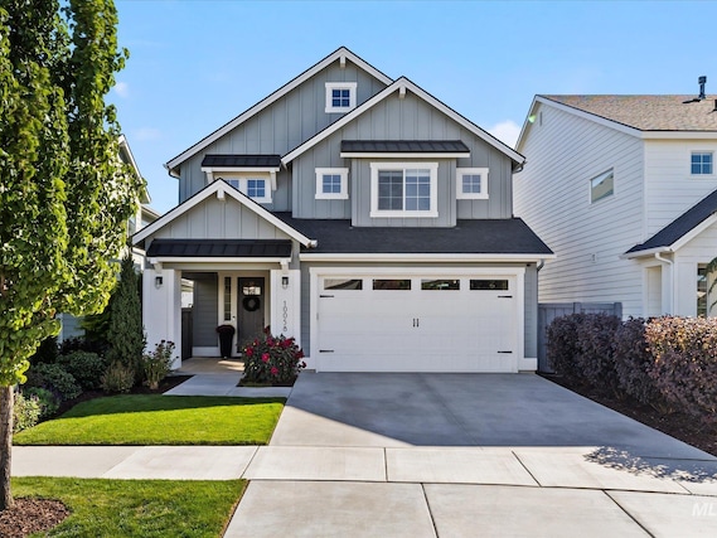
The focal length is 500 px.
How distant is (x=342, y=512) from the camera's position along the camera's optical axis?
454cm

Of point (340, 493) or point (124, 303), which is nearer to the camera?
point (340, 493)

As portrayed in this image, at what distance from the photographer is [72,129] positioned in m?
4.46

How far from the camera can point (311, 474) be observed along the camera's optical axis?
5.45 metres

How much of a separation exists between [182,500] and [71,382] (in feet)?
19.2

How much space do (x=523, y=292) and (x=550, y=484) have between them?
7800mm

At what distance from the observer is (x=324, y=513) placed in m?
4.51

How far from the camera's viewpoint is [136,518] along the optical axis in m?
4.35

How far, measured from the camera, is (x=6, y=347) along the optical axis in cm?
404

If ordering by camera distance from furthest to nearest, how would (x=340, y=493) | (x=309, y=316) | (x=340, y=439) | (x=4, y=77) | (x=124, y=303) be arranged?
(x=309, y=316)
(x=124, y=303)
(x=340, y=439)
(x=340, y=493)
(x=4, y=77)

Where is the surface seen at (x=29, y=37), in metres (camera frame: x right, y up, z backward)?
(-2.80, 1.98, -4.25)

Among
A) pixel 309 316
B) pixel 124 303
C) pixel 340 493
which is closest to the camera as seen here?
pixel 340 493

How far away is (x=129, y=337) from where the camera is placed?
10.5m

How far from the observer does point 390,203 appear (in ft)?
44.7

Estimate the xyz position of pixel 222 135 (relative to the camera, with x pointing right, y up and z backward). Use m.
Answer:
(-4.21, 4.13, -15.47)

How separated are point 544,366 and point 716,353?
6.29 metres

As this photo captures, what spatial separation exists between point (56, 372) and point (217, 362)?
521cm

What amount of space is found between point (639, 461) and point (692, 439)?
167cm

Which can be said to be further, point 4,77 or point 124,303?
point 124,303

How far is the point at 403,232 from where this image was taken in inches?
527

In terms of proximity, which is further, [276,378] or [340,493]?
[276,378]

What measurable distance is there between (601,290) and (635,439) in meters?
7.94

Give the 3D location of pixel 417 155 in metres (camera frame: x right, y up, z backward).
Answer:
(1.56, 2.99, -13.20)
